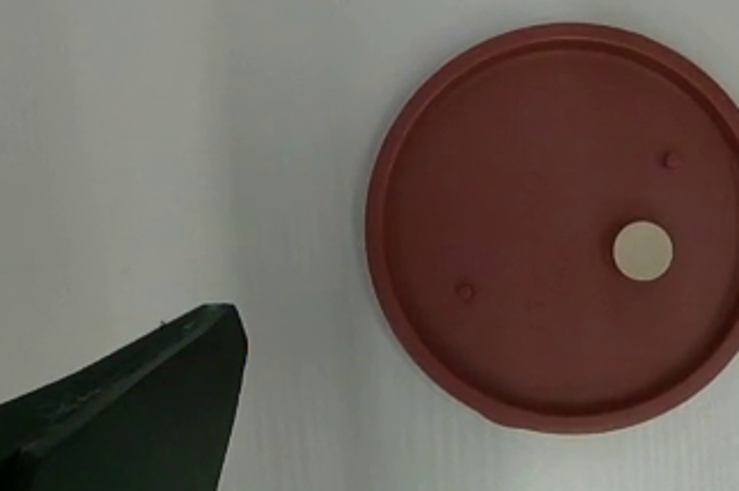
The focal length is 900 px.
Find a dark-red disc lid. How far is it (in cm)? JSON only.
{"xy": [572, 209], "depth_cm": 32.4}
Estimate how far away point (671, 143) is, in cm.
32.6
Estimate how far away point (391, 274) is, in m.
0.317
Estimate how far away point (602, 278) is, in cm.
32.2
